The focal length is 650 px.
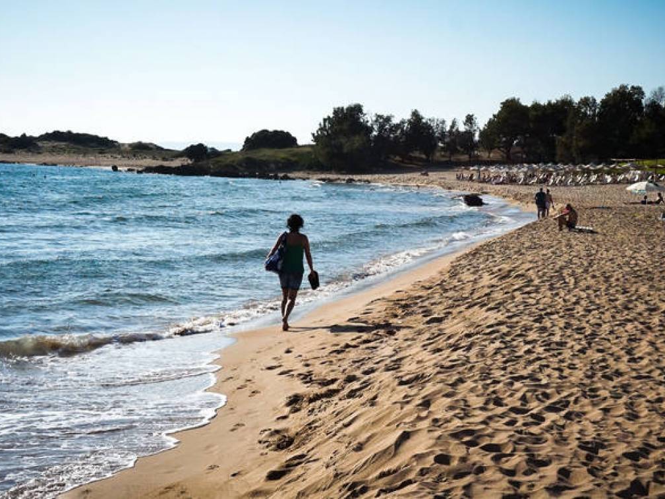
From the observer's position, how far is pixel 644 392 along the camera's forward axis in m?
6.11

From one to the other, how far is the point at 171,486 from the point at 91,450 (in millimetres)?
1320

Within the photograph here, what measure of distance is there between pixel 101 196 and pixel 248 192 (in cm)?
1859

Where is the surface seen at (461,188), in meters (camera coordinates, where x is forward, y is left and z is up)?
(65.19, -12.91, 6.09)

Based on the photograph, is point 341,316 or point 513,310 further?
point 341,316

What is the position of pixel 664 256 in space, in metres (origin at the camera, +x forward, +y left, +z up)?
(14.56, -7.42, -0.16)

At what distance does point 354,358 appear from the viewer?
861cm

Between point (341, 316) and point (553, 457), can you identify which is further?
point (341, 316)

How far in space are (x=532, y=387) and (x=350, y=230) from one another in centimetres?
2463

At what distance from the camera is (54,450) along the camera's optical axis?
6368 mm

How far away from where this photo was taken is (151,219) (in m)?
35.3

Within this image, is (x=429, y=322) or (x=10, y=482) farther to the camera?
(x=429, y=322)

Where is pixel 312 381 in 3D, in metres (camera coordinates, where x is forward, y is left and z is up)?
(7.96, 0.25, -1.63)

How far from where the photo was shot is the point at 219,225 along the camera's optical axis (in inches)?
1293

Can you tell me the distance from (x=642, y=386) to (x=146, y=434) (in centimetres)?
502

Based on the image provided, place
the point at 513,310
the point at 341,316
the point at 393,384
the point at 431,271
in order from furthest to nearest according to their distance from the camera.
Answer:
the point at 431,271
the point at 341,316
the point at 513,310
the point at 393,384

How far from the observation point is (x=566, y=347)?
300 inches

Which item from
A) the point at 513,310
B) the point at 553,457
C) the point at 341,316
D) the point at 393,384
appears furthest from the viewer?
the point at 341,316

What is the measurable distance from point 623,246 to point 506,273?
17.3 ft

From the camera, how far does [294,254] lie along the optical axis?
11.0 metres

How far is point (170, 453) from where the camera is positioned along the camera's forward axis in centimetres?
631

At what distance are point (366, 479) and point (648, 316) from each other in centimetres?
625

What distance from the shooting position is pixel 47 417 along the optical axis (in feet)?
23.8
